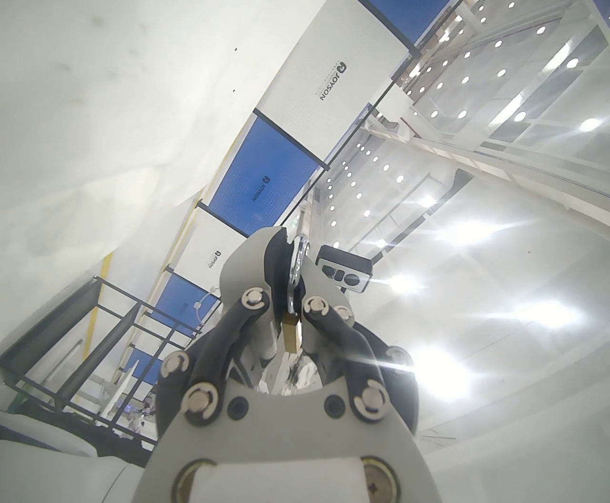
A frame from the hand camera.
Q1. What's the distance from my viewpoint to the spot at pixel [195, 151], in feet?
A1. 1.1 ft.

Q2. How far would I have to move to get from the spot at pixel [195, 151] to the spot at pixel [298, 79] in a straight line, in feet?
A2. 8.8 ft.

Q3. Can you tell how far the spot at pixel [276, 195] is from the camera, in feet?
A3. 10.6 ft.

